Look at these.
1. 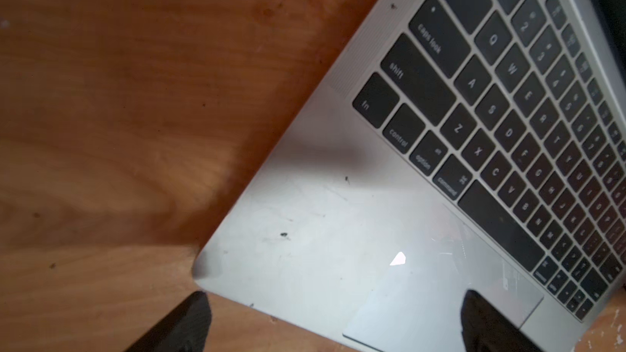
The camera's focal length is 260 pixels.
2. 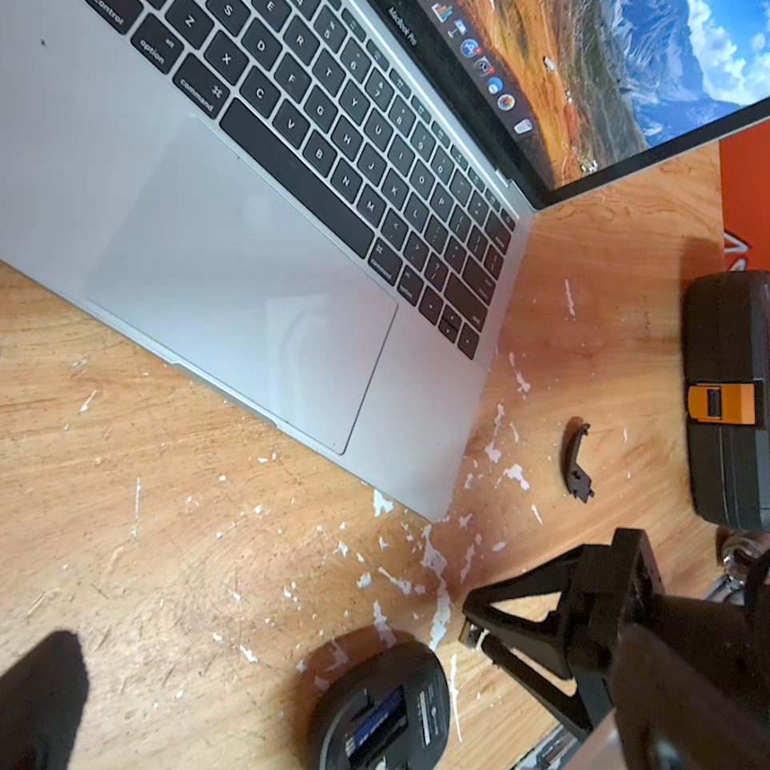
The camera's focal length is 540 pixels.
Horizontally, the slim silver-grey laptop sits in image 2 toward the left.
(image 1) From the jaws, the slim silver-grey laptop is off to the right as seen in the photo.
